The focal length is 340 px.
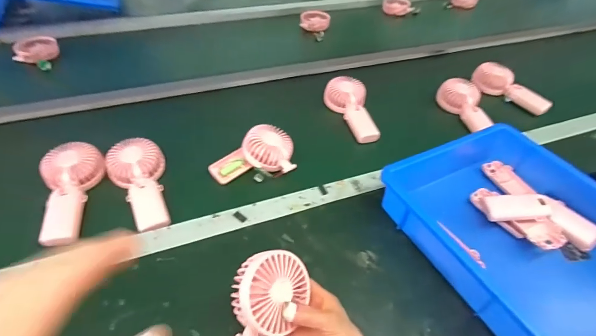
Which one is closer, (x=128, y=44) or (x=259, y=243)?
(x=259, y=243)

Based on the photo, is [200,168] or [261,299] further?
[200,168]

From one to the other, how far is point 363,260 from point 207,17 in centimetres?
82.5

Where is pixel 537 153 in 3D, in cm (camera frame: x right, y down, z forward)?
(40.4, -2.4, 57.2)

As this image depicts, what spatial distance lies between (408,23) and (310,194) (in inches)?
37.98

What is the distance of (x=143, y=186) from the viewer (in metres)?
0.541

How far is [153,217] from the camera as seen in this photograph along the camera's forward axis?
517 mm

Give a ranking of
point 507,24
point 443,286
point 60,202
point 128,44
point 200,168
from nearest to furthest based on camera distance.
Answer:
point 443,286 < point 60,202 < point 200,168 < point 128,44 < point 507,24

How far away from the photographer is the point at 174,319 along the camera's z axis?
0.415 m

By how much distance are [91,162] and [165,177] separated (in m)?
0.121

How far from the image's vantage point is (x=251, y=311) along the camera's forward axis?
1.128 feet

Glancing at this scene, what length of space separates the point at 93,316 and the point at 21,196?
28.3 cm

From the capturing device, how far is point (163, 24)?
949mm

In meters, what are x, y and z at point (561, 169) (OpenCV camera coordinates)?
(0.426, 0.002, 0.548)

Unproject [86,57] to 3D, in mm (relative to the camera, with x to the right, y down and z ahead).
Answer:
(-528, -276, 846)

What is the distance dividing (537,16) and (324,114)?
1.003 metres

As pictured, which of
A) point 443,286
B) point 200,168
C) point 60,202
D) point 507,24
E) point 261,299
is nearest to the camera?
point 261,299

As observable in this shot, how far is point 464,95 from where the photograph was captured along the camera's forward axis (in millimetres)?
751

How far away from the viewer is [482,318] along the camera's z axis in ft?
1.397

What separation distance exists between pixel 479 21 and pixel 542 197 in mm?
968

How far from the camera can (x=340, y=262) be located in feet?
1.612

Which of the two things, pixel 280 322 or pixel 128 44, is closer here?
pixel 280 322

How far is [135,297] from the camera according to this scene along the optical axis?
1.422 feet
